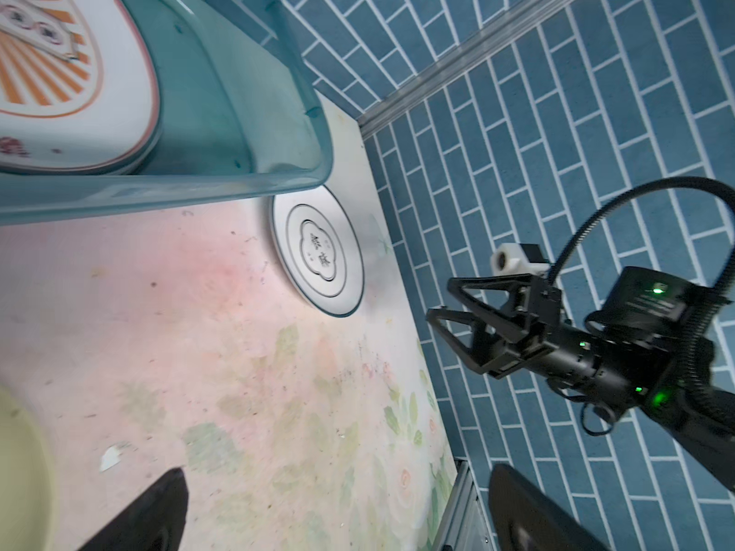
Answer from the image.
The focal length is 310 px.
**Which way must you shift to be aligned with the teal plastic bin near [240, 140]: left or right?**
left

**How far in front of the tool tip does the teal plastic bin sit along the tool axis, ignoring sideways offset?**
30.5 centimeters

